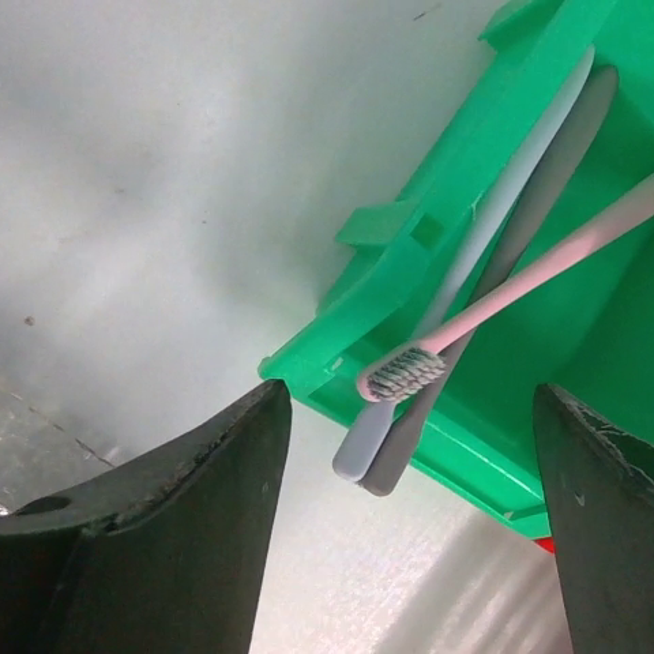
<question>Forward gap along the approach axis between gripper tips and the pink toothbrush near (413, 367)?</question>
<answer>1.2 cm.</answer>
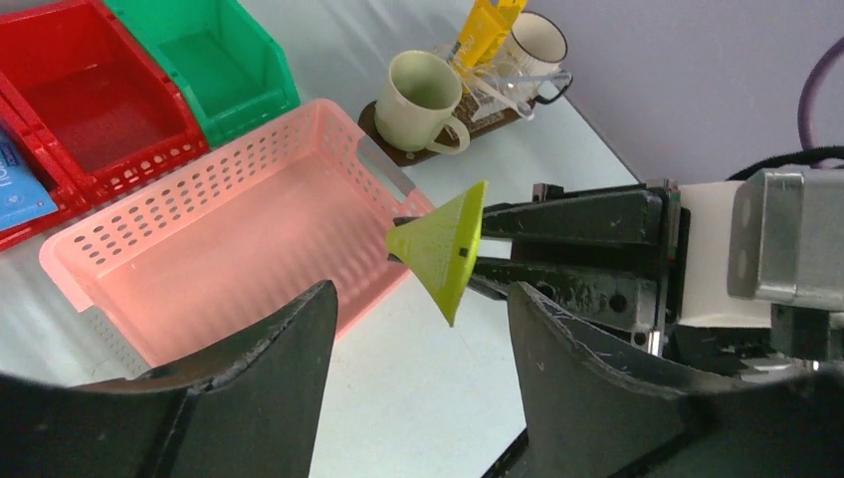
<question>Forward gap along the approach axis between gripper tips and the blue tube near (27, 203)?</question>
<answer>17.7 cm.</answer>
